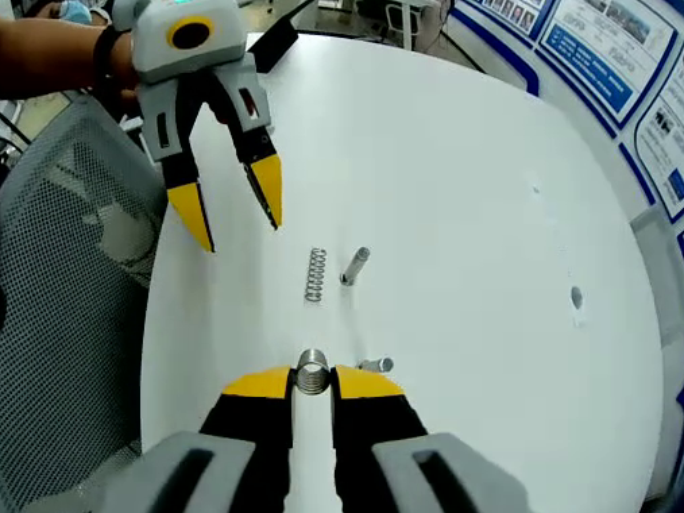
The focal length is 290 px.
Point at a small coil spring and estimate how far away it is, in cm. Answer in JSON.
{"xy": [313, 294], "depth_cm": 26.8}
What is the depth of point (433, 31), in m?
1.83
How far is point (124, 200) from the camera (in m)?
0.26
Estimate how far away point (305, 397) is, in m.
0.22
